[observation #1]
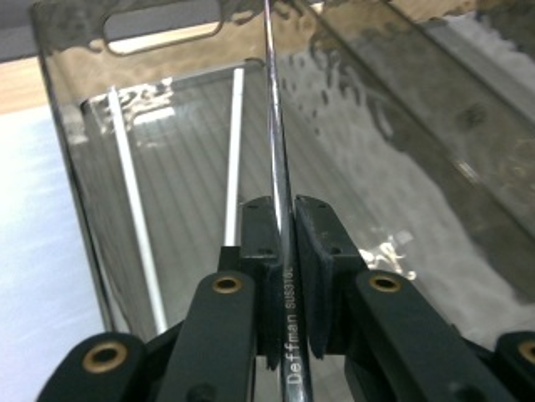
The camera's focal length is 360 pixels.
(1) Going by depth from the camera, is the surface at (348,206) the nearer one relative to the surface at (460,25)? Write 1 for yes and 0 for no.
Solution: 1
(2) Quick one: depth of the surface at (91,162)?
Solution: 22.5 cm.
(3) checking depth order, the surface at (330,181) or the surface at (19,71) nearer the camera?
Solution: The surface at (330,181).
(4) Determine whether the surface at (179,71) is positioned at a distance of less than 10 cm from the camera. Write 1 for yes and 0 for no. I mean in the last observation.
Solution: 0
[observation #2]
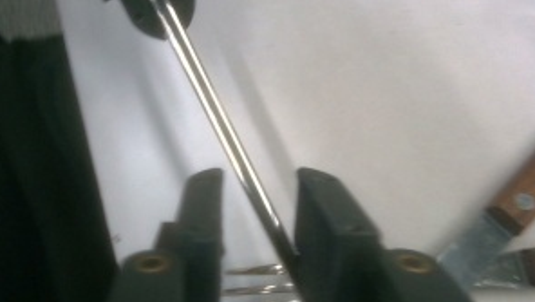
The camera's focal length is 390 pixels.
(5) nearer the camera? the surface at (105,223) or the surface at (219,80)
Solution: The surface at (105,223).
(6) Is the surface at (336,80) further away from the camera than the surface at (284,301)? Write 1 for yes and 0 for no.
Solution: 1
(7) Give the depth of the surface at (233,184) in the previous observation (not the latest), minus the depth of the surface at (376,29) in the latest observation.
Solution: 4.3 cm.
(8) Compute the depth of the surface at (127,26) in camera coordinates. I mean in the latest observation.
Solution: 18.5 cm.
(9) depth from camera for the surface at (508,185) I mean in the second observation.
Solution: 15.3 cm.
